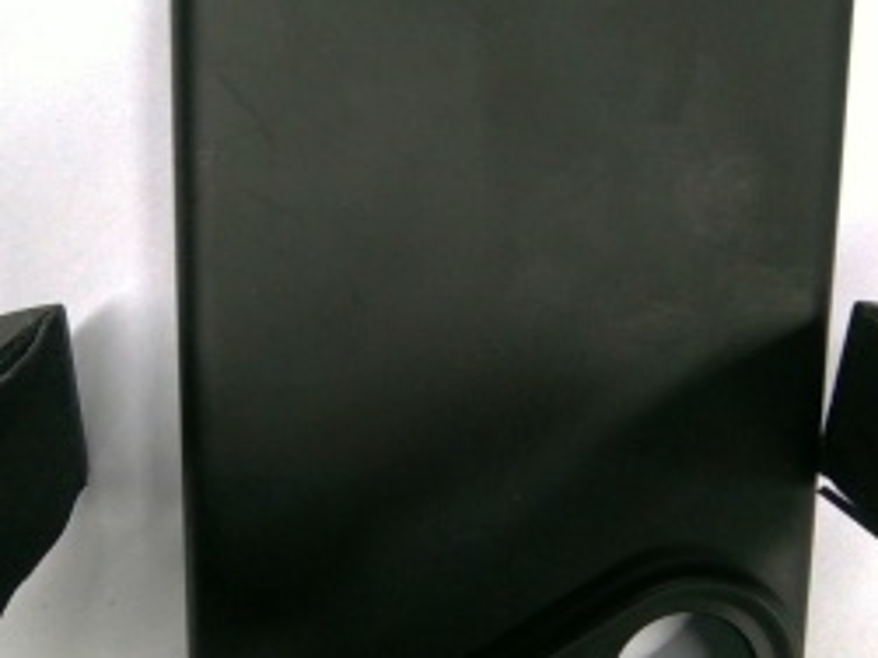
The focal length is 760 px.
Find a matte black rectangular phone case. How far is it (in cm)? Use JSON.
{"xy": [512, 113], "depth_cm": 7.6}
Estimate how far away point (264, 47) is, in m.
0.074
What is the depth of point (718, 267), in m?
0.081
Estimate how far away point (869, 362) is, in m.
0.077
